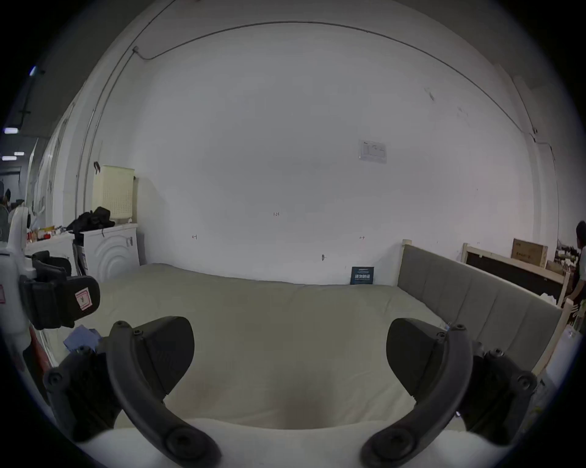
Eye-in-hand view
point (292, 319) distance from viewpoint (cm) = 71.9
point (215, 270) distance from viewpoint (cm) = 122.2
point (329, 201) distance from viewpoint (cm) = 114.5
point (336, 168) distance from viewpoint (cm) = 111.5
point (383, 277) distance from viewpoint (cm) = 119.4
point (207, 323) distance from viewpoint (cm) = 61.2
